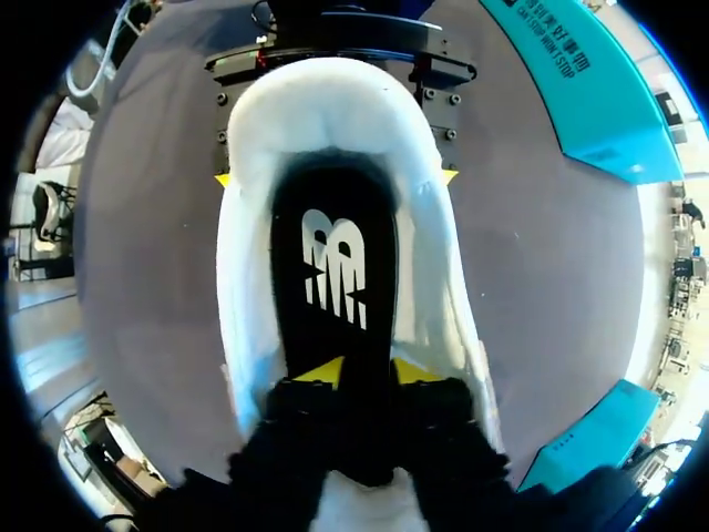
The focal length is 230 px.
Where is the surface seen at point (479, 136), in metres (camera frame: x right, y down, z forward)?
(0.090, -0.112, 0.154)

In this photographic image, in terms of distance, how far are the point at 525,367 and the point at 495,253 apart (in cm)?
12.3

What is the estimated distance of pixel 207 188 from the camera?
0.446 feet

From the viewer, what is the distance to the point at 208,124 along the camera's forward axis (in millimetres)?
129

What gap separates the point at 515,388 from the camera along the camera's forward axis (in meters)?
0.181

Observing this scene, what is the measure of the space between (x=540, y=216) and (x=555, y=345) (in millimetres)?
137

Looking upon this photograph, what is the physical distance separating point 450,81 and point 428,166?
72 millimetres

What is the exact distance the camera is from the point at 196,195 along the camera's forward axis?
13.5 cm

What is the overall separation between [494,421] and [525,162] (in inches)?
10.14

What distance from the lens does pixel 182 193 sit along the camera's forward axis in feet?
0.436

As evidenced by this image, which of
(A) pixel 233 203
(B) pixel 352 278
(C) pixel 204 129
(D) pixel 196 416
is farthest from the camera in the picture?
(D) pixel 196 416

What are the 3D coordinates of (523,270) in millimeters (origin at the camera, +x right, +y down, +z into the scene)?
(131, -1, 168)

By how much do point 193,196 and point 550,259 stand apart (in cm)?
31.0

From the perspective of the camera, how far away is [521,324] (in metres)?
0.173

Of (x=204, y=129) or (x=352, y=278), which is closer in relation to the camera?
(x=352, y=278)

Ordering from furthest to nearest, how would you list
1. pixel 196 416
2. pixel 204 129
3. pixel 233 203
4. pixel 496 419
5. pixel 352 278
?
pixel 496 419 → pixel 196 416 → pixel 204 129 → pixel 352 278 → pixel 233 203

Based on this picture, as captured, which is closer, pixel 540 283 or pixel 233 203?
pixel 233 203

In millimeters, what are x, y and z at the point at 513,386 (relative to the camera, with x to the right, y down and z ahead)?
(143, 113, 180)

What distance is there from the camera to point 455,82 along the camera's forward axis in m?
0.083

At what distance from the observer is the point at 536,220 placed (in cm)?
16.6

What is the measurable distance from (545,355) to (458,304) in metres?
0.201

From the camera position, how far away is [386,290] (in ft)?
0.336

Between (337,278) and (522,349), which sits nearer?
(337,278)
